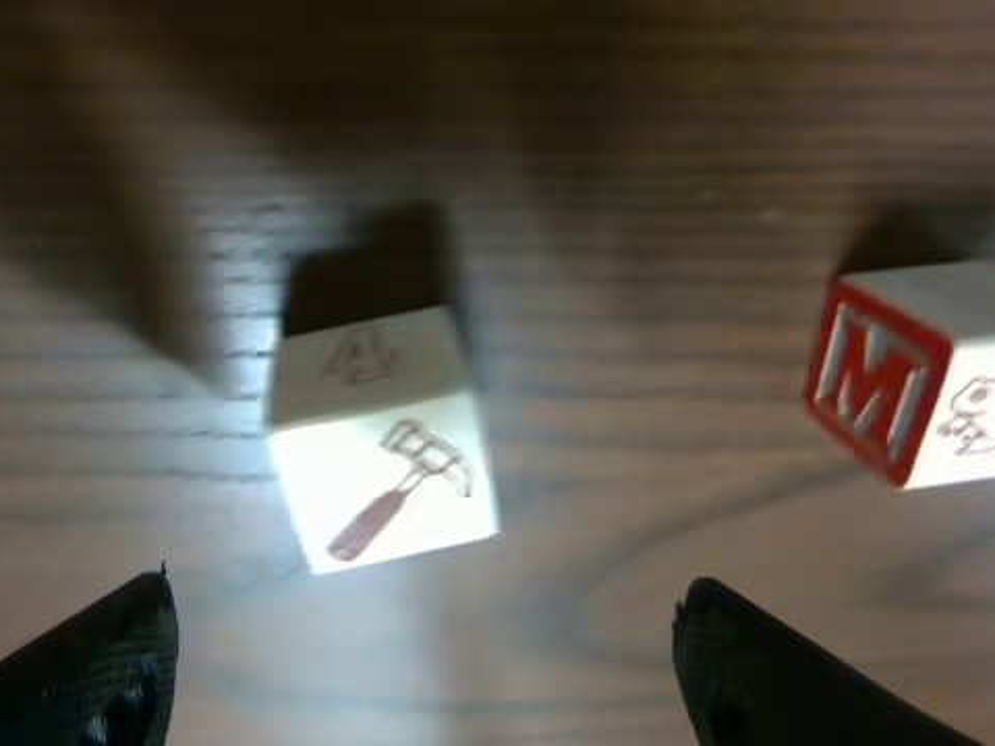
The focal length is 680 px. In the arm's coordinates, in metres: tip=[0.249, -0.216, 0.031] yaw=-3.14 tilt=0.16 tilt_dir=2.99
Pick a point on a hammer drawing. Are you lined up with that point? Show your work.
Hammer drawing: pixel (370, 523)
Where the gripper would land: (411, 556)
Error right in the image ~ -0.006 m
Error up in the image ~ 0.007 m
Image right, in the arm's axes = (cos(yaw), sin(yaw)) = (cos(-3.14), sin(-3.14)) = (-1.000, -0.002)
Image up, in the arm's axes = (-sin(yaw), cos(yaw)) = (0.002, -1.000)
Move = error right * image right + error up * image up = -0.006 * (-1.000, -0.002) + 0.007 * (0.002, -1.000) = (0.006, -0.007) m
Goal = tip + move = (0.249, -0.216) + (0.006, -0.007) = (0.255, -0.223) m
Length of the move = sqrt(0.006**2 + (-0.007)**2) = 0.009 m
Lined up (within 0.02 m)? 0.009 < 0.02, so yes
